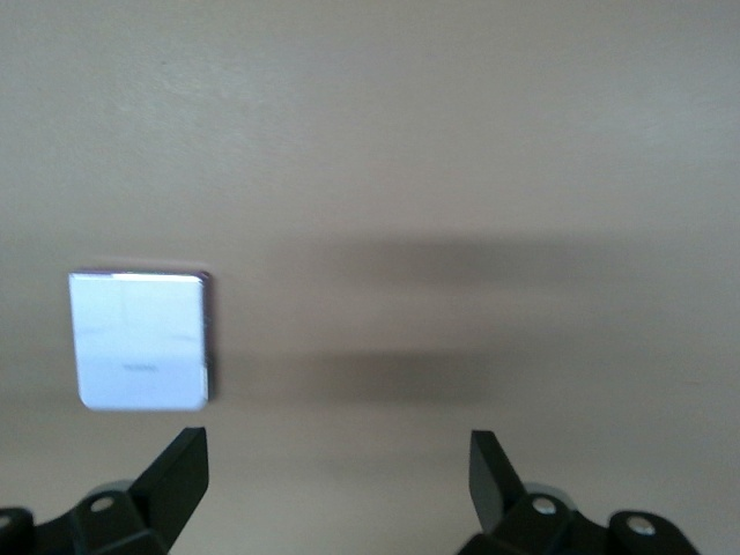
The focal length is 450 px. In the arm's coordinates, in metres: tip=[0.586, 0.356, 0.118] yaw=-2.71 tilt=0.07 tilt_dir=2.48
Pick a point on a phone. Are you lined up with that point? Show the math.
Phone: pixel (139, 339)
Where the gripper would land: (347, 336)
Gap right in the image: about -0.125 m
Gap up in the image: about 0.007 m
Image right, in the arm's axes = (cos(yaw), sin(yaw)) = (cos(-2.71), sin(-2.71)) = (-0.908, -0.418)
Image up, in the arm's axes = (-sin(yaw), cos(yaw)) = (0.418, -0.908)
Move = gap right * image right + gap up * image up = -0.125 * (-0.908, -0.418) + 0.007 * (0.418, -0.908) = (0.116, 0.046) m
Target = tip + move = (0.586, 0.356) + (0.116, 0.046) = (0.702, 0.402) m
Distance to move = sqrt(0.116^2 + 0.046^2) = 0.125 m
Lined up (within 0.02 m)? 0.125 >= 0.02, so no
